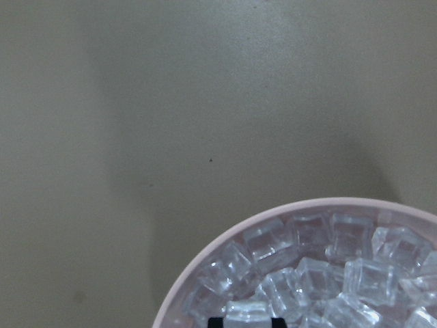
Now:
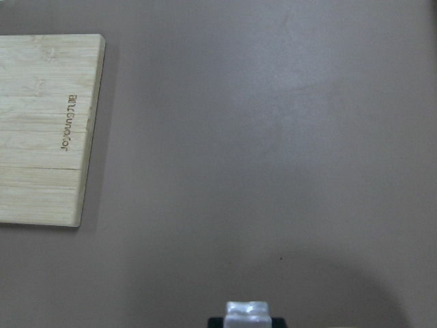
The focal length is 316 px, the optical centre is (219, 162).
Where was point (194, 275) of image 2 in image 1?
[114, 212]
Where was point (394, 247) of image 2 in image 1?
[352, 100]
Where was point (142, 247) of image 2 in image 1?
[46, 198]
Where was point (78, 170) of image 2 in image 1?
out of view
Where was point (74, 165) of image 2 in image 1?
out of view
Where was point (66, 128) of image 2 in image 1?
out of view
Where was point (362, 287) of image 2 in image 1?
[321, 163]
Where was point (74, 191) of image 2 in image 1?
out of view
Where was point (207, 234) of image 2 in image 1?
[117, 158]
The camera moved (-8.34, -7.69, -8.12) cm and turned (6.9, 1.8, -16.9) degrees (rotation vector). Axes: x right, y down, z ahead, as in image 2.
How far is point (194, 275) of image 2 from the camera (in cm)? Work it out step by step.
Same point in image 1: (114, 212)
Lens distortion: small
With the camera's turn undone = (114, 212) rotated by (-6.9, -1.8, 16.9) degrees = (85, 217)
Disparity in x = 85 - 194 = -109 px
Pixels from centre = 85 - 219 = -134 px
Depth = (focal length × move right - pixels from centre × move ahead) / disparity = (316 × (-8.34) - (-134) × (-8.12)) / (-109) = (-2635.44 - 1088.08) / (-109) = -3723.52 / (-109) = 34.2 cm
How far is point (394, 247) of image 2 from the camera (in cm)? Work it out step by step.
Same point in image 1: (352, 100)
Lens distortion: small
With the camera's turn undone = (352, 100) rotated by (-6.9, -1.8, 16.9) degrees = (346, 178)
Disparity in y = 178 - 247 = -69 px
Pixels from centre = 178 - 162 = 16 px
Depth = (focal length × move down - pixels from centre × move ahead) / disparity = (316 × (-7.69) - 16 × (-8.12)) / (-69) = (-2430.04 - (-129.92)) / (-69) = -2300.12 / (-69) = 33.3 cm
